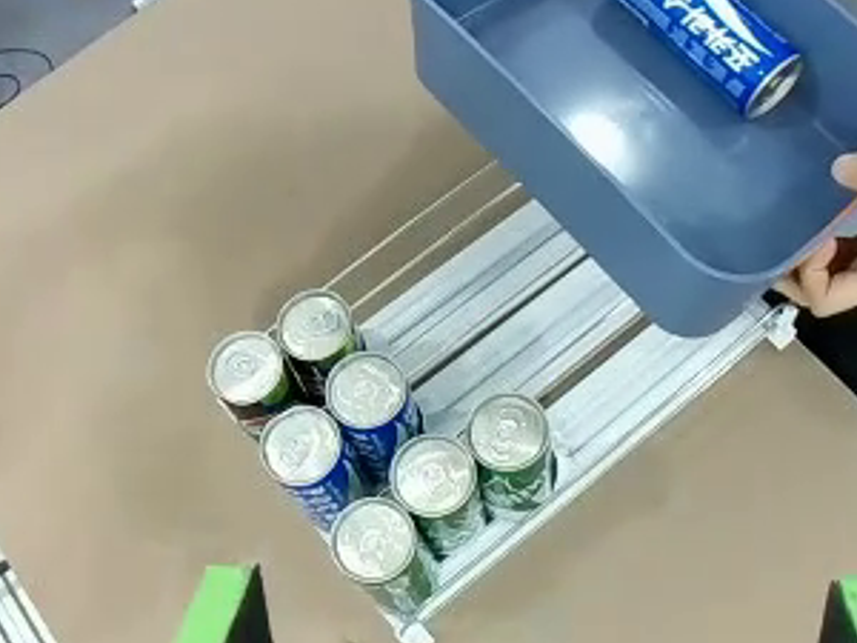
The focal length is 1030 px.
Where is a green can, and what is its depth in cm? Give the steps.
Position in the image: (509, 427)
Edges: (477, 463), (549, 445)
Span in the image = √((549 - 477)² + (463 - 445)²) = 74 px
True span ≈ 4.5 cm
Distance from the camera = focal length × true span / span in the image = 1030 × 4.5 / 74 = 62.6 cm
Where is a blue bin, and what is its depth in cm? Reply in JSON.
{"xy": [692, 198], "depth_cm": 61.7}
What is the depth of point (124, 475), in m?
0.762
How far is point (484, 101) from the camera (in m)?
0.577
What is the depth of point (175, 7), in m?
0.964
